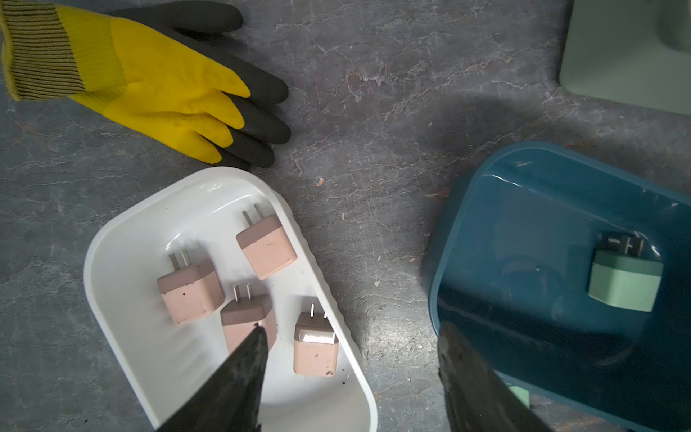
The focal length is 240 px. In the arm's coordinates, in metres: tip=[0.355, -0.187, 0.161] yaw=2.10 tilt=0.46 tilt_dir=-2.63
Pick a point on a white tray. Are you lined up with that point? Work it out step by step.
White tray: pixel (169, 357)
Going straight down, the gripper lands at: (346, 262)
Error right in the image ~ -0.157 m
Error up in the image ~ -0.072 m
Image right, in the arm's axes = (cos(yaw), sin(yaw)) = (cos(2.10), sin(2.10)) = (-0.505, 0.863)
Image up, in the arm's axes = (-sin(yaw), cos(yaw)) = (-0.863, -0.505)
Move = error right * image right + error up * image up = -0.157 * (-0.505, 0.863) + (-0.072) * (-0.863, -0.505) = (0.141, -0.099) m
Target = tip + move = (0.355, -0.187) + (0.141, -0.099) = (0.496, -0.286) m
Length of the move = sqrt(0.141**2 + (-0.099)**2) = 0.172 m
Lined up (within 0.02 m)? 0.172 >= 0.02, so no
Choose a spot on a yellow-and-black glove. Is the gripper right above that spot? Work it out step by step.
Yellow-and-black glove: pixel (121, 60)
Going straight down, the gripper lands at: (346, 262)
Error right in the image ~ -0.194 m
Error up in the image ~ 0.170 m
Image right, in the arm's axes = (cos(yaw), sin(yaw)) = (cos(2.10), sin(2.10)) = (-0.505, 0.863)
Image up, in the arm's axes = (-sin(yaw), cos(yaw)) = (-0.863, -0.505)
Move = error right * image right + error up * image up = -0.194 * (-0.505, 0.863) + 0.170 * (-0.863, -0.505) = (-0.049, -0.253) m
Target = tip + move = (0.355, -0.187) + (-0.049, -0.253) = (0.306, -0.440) m
Length of the move = sqrt((-0.049)**2 + (-0.253)**2) = 0.258 m
Lined up (within 0.02 m)? 0.258 >= 0.02, so no
